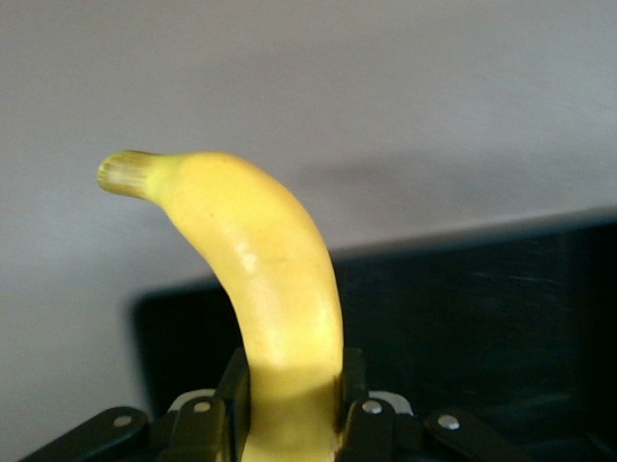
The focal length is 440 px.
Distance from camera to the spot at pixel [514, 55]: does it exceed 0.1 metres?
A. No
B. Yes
B. Yes

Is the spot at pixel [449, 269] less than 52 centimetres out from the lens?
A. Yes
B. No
A. Yes

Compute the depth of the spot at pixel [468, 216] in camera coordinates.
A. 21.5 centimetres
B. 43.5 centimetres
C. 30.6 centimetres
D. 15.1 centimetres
C. 30.6 centimetres

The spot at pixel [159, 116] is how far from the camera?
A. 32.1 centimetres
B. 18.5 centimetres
A. 32.1 centimetres

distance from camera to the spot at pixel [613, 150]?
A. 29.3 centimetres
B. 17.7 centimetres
A. 29.3 centimetres

